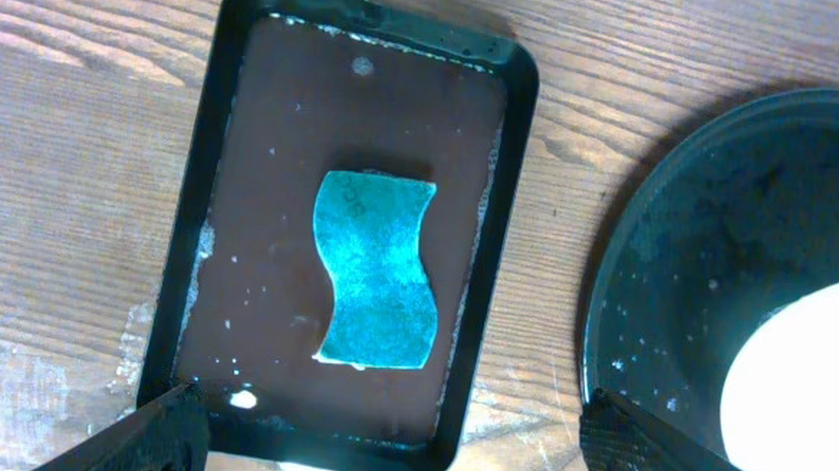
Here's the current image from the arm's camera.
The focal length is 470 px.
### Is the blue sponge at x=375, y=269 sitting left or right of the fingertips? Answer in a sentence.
In the photo, the blue sponge at x=375, y=269 is found to the left of the gripper.

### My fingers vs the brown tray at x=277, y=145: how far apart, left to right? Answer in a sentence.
In the left-right direction, the brown tray at x=277, y=145 is displaced from the claw by 0.075m to the left.

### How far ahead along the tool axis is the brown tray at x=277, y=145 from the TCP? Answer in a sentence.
Depth-wise, along the approach, the brown tray at x=277, y=145 lies in front of the fingers by 0.225m.

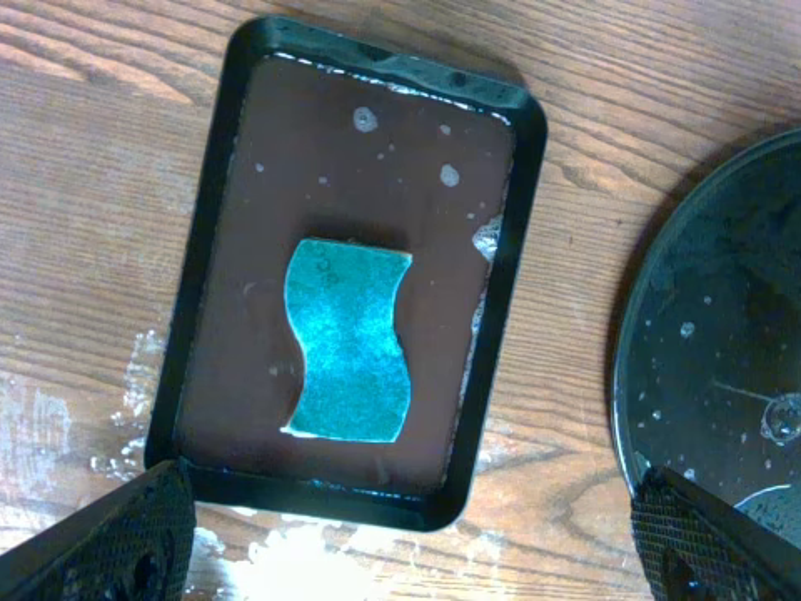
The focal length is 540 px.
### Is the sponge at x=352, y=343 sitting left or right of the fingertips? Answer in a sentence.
In the photo, the sponge at x=352, y=343 is found to the left of the gripper.

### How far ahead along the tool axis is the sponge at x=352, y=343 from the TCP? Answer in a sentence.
Depth-wise, along the approach, the sponge at x=352, y=343 lies in front of the fingers by 0.225m.

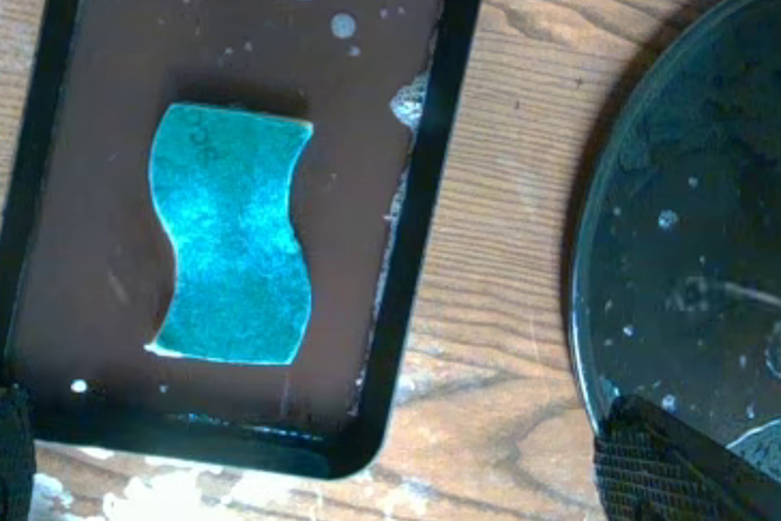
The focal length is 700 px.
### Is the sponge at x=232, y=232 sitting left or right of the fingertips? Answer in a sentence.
In the photo, the sponge at x=232, y=232 is found to the left of the gripper.

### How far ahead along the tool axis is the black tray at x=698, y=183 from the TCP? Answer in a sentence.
Depth-wise, along the approach, the black tray at x=698, y=183 lies in front of the fingers by 0.278m.

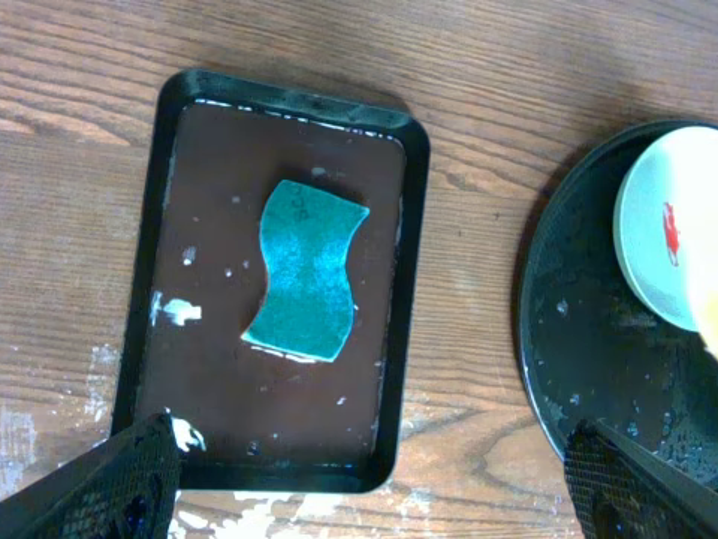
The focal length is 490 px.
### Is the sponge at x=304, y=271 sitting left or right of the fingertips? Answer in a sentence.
In the photo, the sponge at x=304, y=271 is found to the left of the gripper.

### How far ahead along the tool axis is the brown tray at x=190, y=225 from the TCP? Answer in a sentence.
Depth-wise, along the approach, the brown tray at x=190, y=225 lies in front of the fingers by 0.255m.

